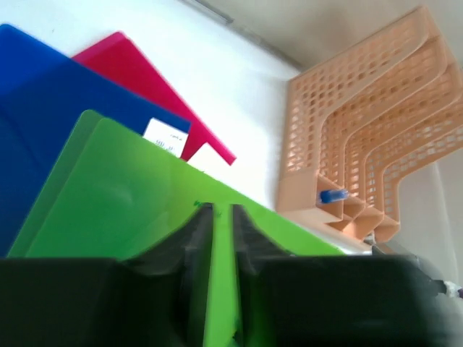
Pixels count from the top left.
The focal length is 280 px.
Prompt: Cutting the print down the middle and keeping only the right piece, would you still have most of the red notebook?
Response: no

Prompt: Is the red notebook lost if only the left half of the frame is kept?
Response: no

